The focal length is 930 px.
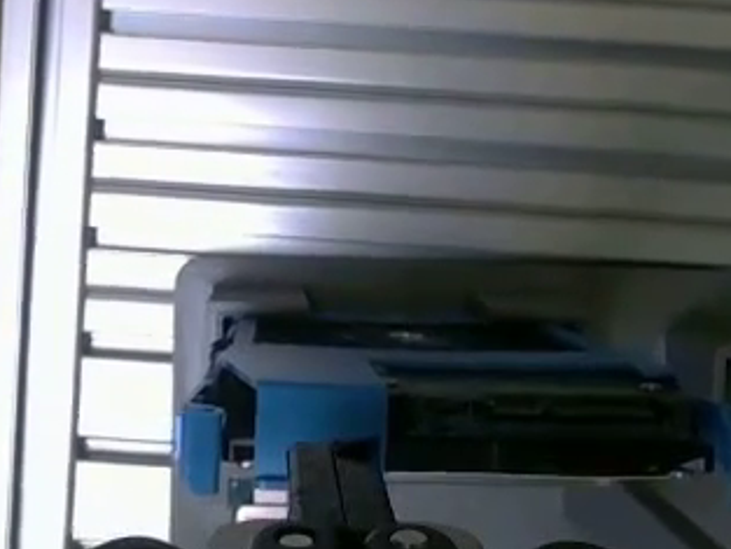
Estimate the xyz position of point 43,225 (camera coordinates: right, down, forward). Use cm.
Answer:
(-11.9, -1.8, 33.2)

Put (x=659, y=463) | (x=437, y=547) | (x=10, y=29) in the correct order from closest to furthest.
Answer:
(x=437, y=547), (x=659, y=463), (x=10, y=29)

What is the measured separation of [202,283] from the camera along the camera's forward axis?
0.33 meters

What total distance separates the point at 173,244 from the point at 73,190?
42mm

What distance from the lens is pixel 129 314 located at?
33.8cm

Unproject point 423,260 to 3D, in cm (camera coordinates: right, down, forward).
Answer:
(2.1, -0.6, 34.4)

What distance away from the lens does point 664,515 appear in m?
0.28

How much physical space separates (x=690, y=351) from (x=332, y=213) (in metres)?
0.13

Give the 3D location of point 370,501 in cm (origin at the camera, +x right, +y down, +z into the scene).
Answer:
(0.0, 3.5, 14.7)

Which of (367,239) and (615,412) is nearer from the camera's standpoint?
(615,412)

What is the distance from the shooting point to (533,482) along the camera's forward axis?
199 millimetres

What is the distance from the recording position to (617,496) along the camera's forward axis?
31.0cm

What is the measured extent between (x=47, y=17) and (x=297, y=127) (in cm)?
10.1

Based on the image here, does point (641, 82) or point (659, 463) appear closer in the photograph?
point (659, 463)

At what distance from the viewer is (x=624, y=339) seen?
13.80 inches

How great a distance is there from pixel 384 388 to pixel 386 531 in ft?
0.20

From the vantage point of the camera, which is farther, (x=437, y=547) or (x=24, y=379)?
(x=24, y=379)

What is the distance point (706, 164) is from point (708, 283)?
0.04 meters

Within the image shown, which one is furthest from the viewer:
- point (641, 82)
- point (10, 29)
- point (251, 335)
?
point (641, 82)

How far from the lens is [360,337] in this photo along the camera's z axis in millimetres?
281

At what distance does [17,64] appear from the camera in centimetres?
32.4

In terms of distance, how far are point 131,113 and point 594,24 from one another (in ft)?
0.56

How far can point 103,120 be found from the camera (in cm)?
33.1
